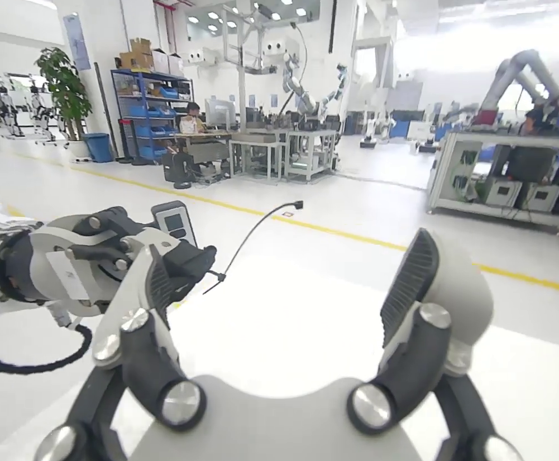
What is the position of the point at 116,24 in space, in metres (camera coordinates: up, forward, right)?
(3.434, 4.110, -2.704)

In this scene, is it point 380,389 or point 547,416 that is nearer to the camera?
point 380,389

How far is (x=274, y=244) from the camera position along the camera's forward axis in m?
2.21

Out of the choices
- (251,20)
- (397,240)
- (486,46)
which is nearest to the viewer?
(397,240)

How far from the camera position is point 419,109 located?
18.886 feet

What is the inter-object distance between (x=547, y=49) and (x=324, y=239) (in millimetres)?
5545

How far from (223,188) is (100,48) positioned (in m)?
3.14

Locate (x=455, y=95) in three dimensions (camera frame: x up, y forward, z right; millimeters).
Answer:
(2887, 5309, 3775)

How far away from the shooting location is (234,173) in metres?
4.43

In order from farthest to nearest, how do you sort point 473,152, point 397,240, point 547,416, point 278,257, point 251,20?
1. point 251,20
2. point 473,152
3. point 397,240
4. point 278,257
5. point 547,416

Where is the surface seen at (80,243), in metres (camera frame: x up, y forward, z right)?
(-0.008, 0.163, -0.130)

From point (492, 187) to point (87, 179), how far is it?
522.9 cm

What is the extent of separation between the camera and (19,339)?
1225mm

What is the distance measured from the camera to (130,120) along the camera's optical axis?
4.47 meters

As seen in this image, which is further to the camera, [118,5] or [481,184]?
[118,5]

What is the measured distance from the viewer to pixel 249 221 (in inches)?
104.32

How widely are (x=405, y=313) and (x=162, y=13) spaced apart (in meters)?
8.35

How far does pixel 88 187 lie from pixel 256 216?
244.2 centimetres

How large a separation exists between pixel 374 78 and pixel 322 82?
1555 millimetres

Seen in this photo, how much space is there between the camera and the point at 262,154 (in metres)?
4.33

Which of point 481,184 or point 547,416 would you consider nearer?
point 547,416

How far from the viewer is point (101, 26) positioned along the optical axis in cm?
395.8

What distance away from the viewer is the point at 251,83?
4.75m
